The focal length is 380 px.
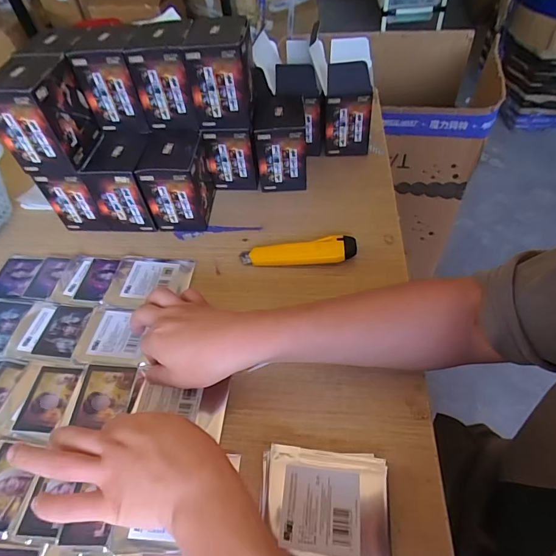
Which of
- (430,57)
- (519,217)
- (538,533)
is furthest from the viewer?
(519,217)

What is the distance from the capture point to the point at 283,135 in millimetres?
523

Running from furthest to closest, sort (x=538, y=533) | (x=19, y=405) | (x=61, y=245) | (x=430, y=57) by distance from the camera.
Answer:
(x=430, y=57)
(x=61, y=245)
(x=19, y=405)
(x=538, y=533)

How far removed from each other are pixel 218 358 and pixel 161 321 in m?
0.072

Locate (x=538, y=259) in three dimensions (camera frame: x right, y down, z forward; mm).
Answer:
(227, -16, 332)

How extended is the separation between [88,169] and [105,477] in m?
0.372

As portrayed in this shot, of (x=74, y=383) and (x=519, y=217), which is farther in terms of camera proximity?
(x=519, y=217)

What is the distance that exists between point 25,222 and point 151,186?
0.833ft

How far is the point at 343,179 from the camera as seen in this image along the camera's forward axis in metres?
0.616

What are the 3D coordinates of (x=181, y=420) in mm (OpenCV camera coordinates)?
(-82, 122, 324)

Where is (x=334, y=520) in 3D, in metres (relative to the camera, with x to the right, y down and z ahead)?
(0.046, 0.198, 0.310)

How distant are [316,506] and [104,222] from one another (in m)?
0.459

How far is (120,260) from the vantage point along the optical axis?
52.2 centimetres

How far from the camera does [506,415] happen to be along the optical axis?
1.031m

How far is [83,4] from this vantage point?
2207mm

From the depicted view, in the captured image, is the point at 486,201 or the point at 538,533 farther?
the point at 486,201

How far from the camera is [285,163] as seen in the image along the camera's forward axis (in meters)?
0.555

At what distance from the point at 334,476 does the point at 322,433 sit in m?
0.047

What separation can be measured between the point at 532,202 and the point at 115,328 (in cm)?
170.6

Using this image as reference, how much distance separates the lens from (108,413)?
1.272ft

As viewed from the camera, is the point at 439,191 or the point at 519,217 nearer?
the point at 439,191

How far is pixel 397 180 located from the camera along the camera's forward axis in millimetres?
912

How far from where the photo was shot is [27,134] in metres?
0.442
